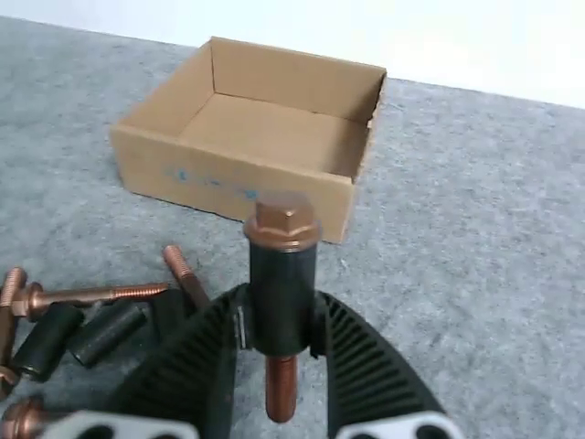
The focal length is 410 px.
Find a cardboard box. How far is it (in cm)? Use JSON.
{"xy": [249, 119], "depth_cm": 35.2}
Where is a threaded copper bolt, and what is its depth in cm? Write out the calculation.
Location: (281, 368)
Edges: (265, 390), (296, 390)
Apparent span = 296 − 265 = 31 px
True span ≈ 1.0 cm
Depth = focal length × true span ÷ apparent span = 410 × 1.0 ÷ 31 = 13.2 cm
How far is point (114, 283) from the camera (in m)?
0.229
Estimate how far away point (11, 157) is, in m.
0.297
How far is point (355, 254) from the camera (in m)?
0.256
